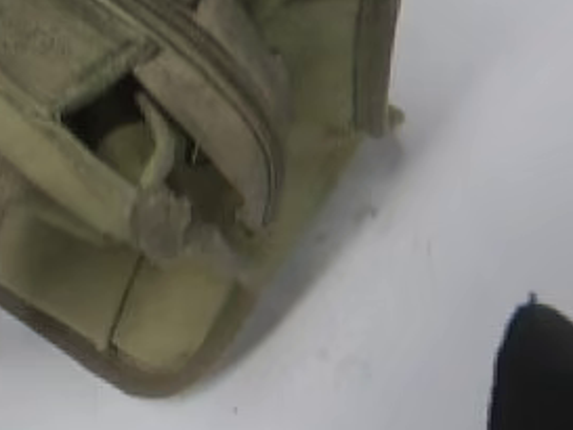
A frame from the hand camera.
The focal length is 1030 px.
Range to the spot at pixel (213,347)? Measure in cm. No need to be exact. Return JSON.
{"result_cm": 38}
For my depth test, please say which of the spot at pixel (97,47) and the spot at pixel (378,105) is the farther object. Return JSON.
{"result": "spot at pixel (378,105)"}
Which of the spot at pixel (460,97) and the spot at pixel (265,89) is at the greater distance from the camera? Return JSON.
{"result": "spot at pixel (460,97)"}
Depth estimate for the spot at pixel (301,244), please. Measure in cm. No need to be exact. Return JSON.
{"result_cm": 41}
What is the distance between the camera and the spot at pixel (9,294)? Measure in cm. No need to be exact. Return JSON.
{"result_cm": 39}
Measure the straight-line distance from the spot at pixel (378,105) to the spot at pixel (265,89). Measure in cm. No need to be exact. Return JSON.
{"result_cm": 7}
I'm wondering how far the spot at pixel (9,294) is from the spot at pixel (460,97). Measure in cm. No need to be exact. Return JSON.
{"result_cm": 20}
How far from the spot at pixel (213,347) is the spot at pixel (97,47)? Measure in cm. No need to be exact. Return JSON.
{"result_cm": 16}
